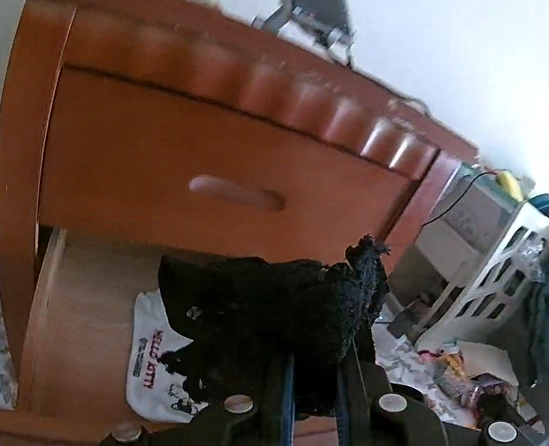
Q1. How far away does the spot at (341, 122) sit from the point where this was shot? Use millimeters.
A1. Maybe 324 millimeters.

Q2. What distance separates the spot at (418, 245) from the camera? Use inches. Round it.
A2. It's 39 inches away.

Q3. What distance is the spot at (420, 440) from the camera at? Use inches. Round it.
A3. The camera is 2 inches from the spot at (420, 440).

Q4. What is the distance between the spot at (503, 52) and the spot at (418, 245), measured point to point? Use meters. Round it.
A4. Approximately 0.61 meters.

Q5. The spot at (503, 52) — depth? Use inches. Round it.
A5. Depth: 29 inches.

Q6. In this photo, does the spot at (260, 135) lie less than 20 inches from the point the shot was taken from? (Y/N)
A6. Y

